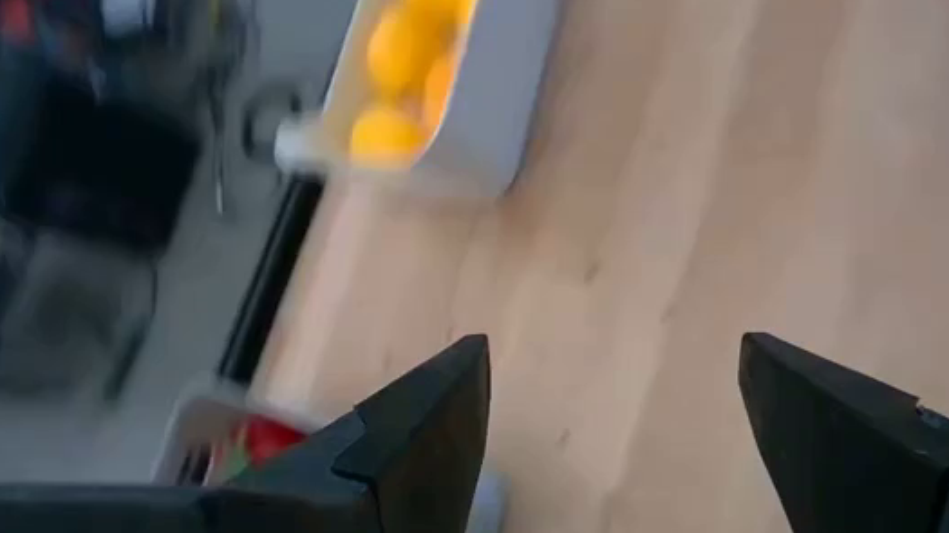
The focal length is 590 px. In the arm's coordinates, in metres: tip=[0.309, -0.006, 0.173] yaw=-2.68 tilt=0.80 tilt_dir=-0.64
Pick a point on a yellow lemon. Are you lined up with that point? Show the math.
Yellow lemon: at (404, 46)
Going straight down, the gripper lands at: (755, 434)
Error right in the picture ~ -0.194 m
Error up in the picture ~ 0.255 m
Picture right, in the arm's axes = (cos(yaw), sin(yaw)) = (cos(-2.68), sin(-2.68)) = (-0.895, -0.445)
Picture up, in the arm's axes = (-sin(yaw), cos(yaw)) = (0.445, -0.895)
Move = error right * picture right + error up * picture up = -0.194 * (-0.895, -0.445) + 0.255 * (0.445, -0.895) = (0.287, -0.142) m
Goal = tip + move = (0.309, -0.006) + (0.287, -0.142) = (0.596, -0.148) m
Length of the move = sqrt(0.287**2 + (-0.142)**2) = 0.320 m
Lined up (within 0.02 m)? 0.320 >= 0.02, so no
